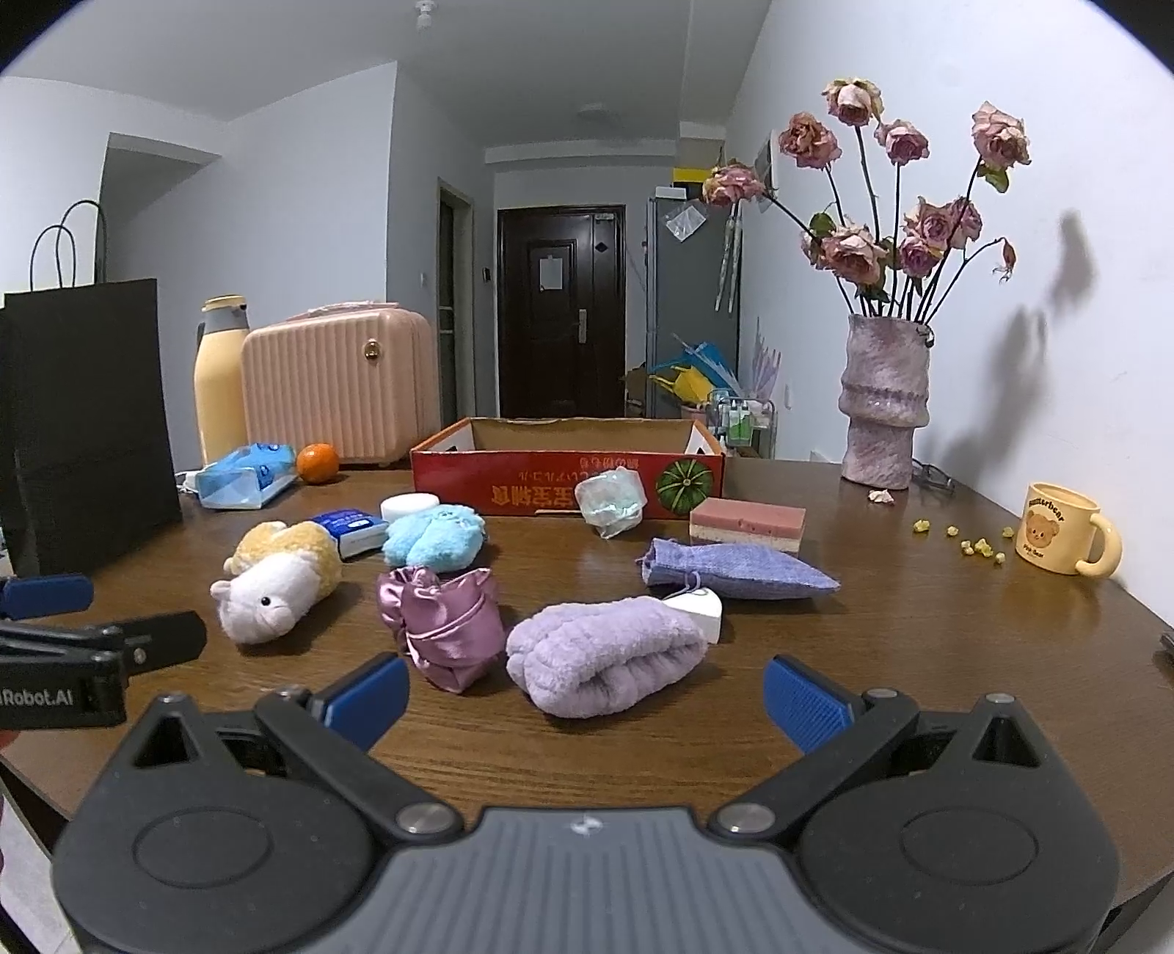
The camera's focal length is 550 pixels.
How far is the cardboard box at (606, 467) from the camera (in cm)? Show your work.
Actual size ≈ 32.7 cm
Edge pixels: (411, 464), (723, 469)
Apparent size = √((723 − 411)² + (469 − 464)²) = 312 px
Depth = focal length × actual size ÷ apparent size = 550 × 32.7 ÷ 312 = 57.6 cm
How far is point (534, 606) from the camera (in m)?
0.394
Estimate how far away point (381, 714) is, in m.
0.113
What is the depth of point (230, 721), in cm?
7.5
